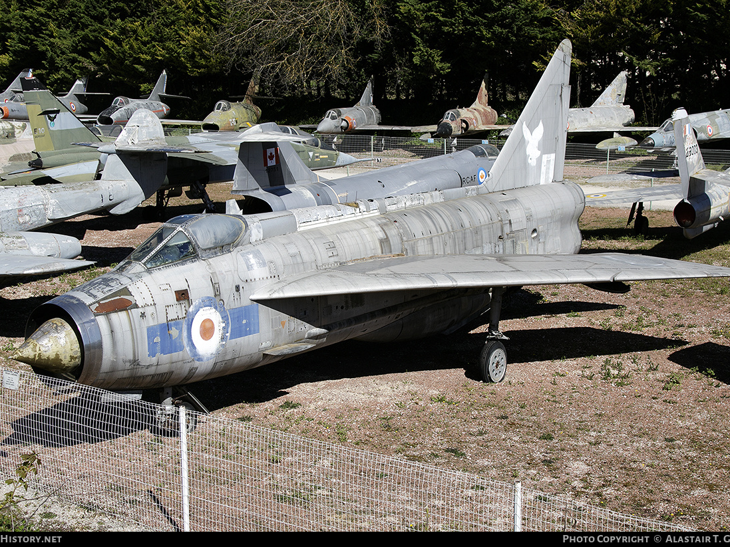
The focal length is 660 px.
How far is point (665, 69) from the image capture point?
39911 mm

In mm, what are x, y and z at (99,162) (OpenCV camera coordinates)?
(-8883, -3720, 22330)

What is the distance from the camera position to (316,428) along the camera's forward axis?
32.5 feet

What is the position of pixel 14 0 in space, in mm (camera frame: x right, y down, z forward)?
(-36930, -28744, 70469)

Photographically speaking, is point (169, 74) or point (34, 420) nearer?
point (34, 420)

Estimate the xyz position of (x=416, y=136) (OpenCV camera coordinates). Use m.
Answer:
(3.41, -9.11, 43.88)

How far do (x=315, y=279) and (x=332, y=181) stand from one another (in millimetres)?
7039

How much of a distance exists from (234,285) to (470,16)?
40760mm

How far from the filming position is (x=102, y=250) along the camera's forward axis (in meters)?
20.8

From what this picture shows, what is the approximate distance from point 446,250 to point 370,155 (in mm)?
26010

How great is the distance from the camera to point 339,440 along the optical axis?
9494mm

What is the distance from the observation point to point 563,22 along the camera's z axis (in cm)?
4116

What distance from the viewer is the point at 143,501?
7.79 metres

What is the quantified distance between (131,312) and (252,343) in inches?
69.8

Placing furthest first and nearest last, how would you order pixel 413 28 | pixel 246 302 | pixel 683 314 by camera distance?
1. pixel 413 28
2. pixel 683 314
3. pixel 246 302

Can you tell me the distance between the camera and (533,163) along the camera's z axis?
14.4 m

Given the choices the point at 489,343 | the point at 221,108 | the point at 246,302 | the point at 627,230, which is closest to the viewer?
the point at 246,302

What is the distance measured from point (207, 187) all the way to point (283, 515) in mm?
26881

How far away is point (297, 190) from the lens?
15207mm

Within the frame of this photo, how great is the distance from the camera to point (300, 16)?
47.6m

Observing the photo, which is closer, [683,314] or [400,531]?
[400,531]

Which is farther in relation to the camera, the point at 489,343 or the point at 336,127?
the point at 336,127

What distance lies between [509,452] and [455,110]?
31716mm
